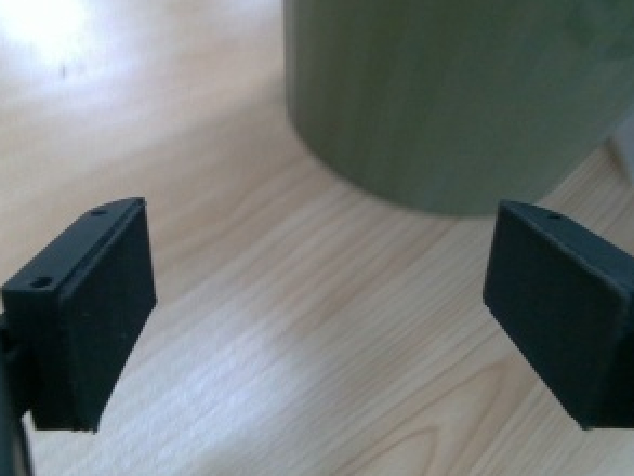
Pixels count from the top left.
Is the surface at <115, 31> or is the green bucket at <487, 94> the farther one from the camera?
The surface at <115, 31> lies farther out.
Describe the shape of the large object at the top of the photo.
Rounded, like a cylinder
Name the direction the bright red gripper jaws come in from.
The jaws are black, not red; they come in from the left and right sides
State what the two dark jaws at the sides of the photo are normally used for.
Gripping and holding objects
